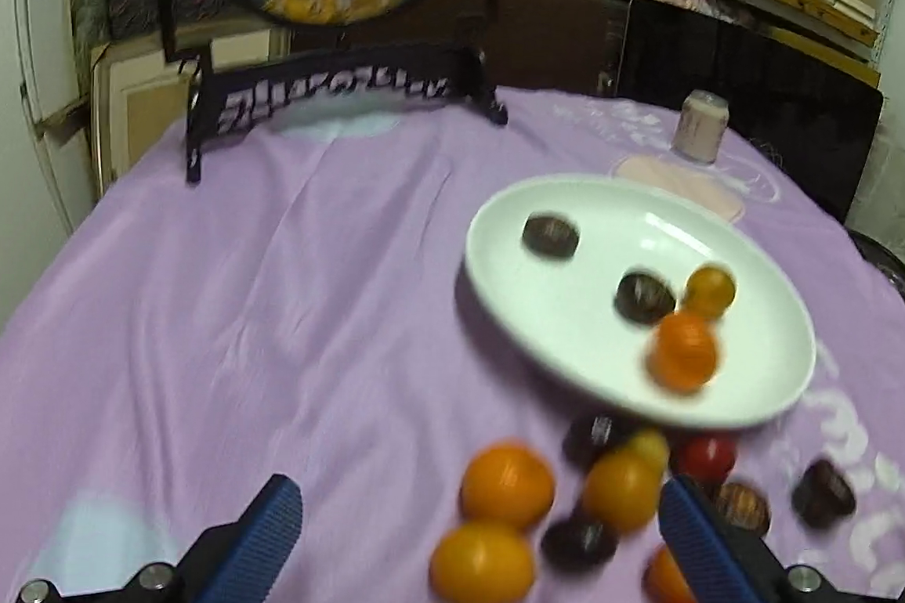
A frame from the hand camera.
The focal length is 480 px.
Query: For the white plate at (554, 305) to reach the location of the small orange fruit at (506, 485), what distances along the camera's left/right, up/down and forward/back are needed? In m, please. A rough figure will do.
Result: left by 0.04 m / down by 0.08 m / back by 0.12 m
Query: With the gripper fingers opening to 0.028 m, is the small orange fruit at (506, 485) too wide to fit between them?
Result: yep
